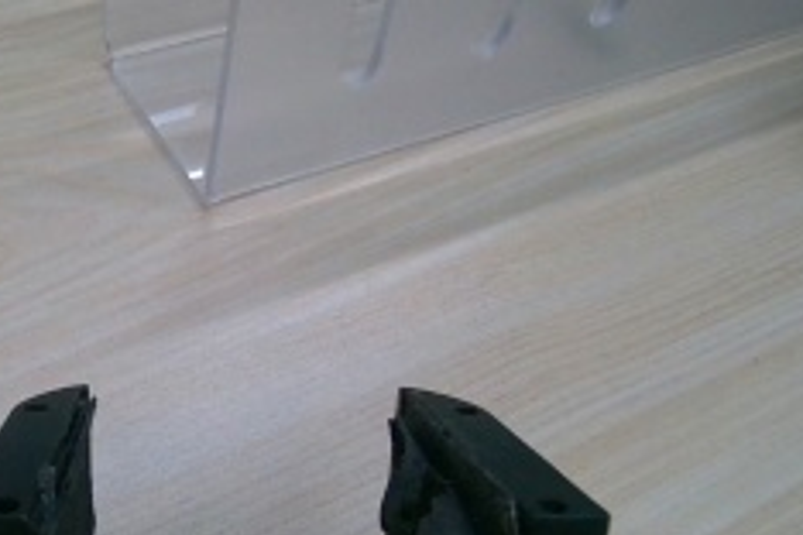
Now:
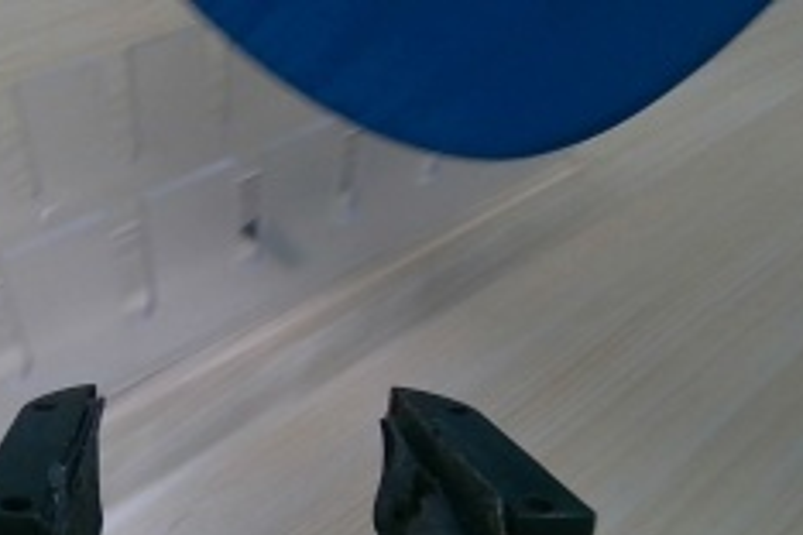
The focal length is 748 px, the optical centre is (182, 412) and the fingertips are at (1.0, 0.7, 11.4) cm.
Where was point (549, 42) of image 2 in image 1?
out of view
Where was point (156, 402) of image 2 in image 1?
[460, 161]
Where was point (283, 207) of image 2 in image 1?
out of view
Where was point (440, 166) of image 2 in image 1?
out of view
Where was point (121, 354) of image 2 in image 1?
[452, 93]
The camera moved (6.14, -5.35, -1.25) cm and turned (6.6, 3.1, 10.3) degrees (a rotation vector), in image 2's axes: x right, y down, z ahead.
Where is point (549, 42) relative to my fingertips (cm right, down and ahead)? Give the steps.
In image 1: out of view, so can't triangulate
Depth ≈ 17.2 cm
Right of the camera = (x − centre x) × depth / focal length = (549 − 182) × 17.2 / 748 = 8.4 cm
Down from the camera = (y − centre y) × depth / focal length = (42 − 412) × 17.2 / 748 = -8.5 cm
Offset = (right, down, depth) − fingertips = (8.4, -8.5, 17.2) − (1.0, 0.7, 11.4) = (7.4, -9.2, 5.8) cm
Between the fingers? no
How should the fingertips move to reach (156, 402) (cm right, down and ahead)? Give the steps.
In image 1: (460, 161)
Lens distortion: small
Without the rotation = (460, 161) rotated by (-6.6, -3.1, -10.3) degrees = (367, 217)
Disparity in x = 367 − 156 = 211 px
Pixels from centre = 367 − 182 = 185 px
Depth = (focal length × move right − pixels from centre × move ahead) / disparity = (748 × 6.14 − 185 × (-1.25)) / 211 = (4592.72 − (-231.25)) / 211 = 4823.97 / 211 = 22.9 cm
Right of the camera = (x − centre x) × depth / focal length = (156 − 182) × 22.9 / 748 = -0.8 cm
Down from the camera = (y − centre y) × depth / focal length = (402 − 412) × 22.9 / 748 = -0.3 cm
Offset = (right, down, depth) − fingertips = (-0.8, -0.3, 22.9) − (1.0, 0.7, 11.4) = (-1.8, -1.0, 11.5) cm
Between the fingers? no
